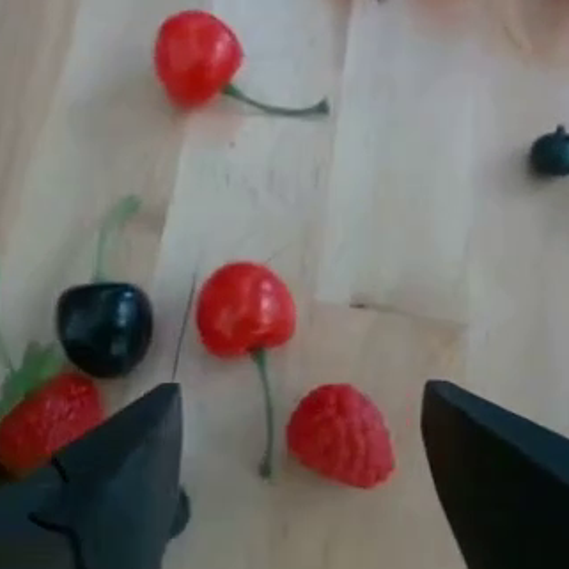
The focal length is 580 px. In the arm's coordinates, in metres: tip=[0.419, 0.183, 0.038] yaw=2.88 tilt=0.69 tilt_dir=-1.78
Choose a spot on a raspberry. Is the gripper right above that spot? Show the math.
Raspberry: pixel (339, 435)
Where the gripper would land: (309, 437)
Gap right in the image: about 0.006 m
Gap up in the image: about 0.000 m
Image right, in the arm's axes = (cos(yaw), sin(yaw)) = (cos(2.88), sin(2.88)) = (-0.966, 0.259)
Image up, in the arm's axes = (-sin(yaw), cos(yaw)) = (-0.259, -0.966)
Move = gap right * image right + gap up * image up = 0.006 * (-0.966, 0.259) + 0.000 * (-0.259, -0.966) = (-0.006, 0.002) m
Goal = tip + move = (0.419, 0.183) + (-0.006, 0.002) = (0.413, 0.185) m
Length of the move = sqrt((-0.006)^2 + 0.002^2) = 0.006 m
Lined up (within 0.02 m)? 0.006 < 0.02, so yes
